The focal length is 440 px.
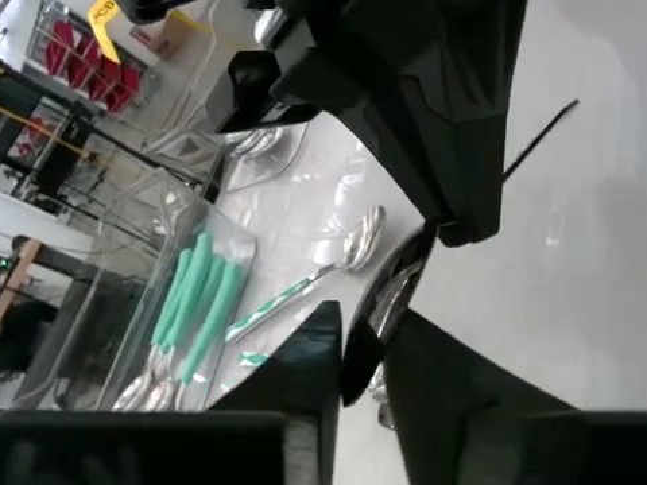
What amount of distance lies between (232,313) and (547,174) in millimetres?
267

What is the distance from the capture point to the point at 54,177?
2530 mm

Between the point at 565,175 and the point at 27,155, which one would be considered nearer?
the point at 565,175

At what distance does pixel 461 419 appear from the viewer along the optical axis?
0.058m

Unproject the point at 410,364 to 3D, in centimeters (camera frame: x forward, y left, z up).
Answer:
(7.8, -1.5, -2.2)

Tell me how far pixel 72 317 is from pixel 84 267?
0.350 m

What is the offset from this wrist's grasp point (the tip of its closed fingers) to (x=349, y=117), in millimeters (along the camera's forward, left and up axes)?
(34, -1, 61)

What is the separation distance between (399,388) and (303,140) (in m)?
0.382

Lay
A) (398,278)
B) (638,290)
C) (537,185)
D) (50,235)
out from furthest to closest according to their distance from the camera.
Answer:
1. (50,235)
2. (537,185)
3. (638,290)
4. (398,278)

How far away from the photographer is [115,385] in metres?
0.469

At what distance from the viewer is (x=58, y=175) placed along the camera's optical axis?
2543mm

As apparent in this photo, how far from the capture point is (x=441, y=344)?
0.257 ft

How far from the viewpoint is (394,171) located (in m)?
0.140

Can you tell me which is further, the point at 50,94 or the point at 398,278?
the point at 50,94

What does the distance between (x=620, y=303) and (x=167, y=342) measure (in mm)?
362

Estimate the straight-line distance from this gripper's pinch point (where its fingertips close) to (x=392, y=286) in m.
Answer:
0.013

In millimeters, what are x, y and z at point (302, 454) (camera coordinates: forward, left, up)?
(45, 2, -22)

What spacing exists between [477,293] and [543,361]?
0.047 m

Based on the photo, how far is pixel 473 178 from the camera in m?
0.127

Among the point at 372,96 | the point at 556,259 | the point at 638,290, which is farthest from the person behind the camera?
the point at 556,259

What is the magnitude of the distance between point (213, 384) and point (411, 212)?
21.2 cm

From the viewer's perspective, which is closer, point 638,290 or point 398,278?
point 398,278

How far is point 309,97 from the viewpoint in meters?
0.146

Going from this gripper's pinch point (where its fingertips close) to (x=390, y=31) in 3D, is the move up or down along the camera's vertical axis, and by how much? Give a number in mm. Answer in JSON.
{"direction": "up", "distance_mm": 77}

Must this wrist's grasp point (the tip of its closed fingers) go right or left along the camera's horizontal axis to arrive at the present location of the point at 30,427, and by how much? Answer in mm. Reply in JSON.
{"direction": "left", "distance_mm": 32}

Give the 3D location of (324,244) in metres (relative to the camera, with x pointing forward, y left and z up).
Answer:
(0.335, 0.000, -0.002)

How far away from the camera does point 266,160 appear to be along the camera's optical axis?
0.477m
